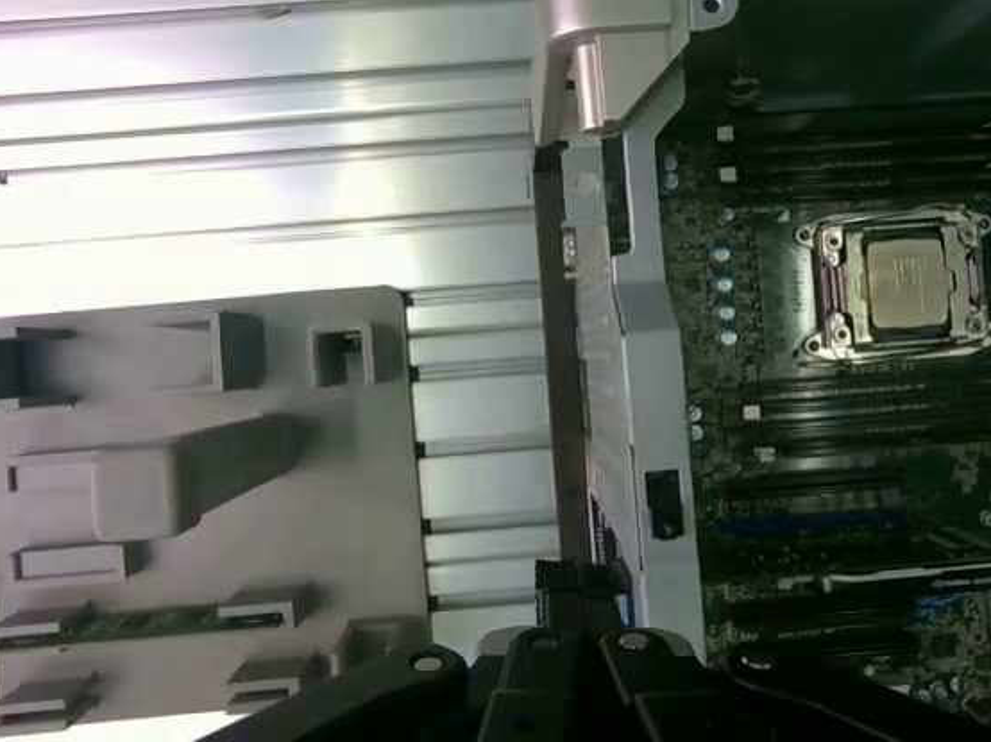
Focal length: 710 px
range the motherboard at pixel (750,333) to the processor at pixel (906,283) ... 0.081 meters
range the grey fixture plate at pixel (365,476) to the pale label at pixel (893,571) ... 0.244 meters
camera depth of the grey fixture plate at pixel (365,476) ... 0.361 meters
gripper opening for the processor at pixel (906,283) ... 0.040 meters
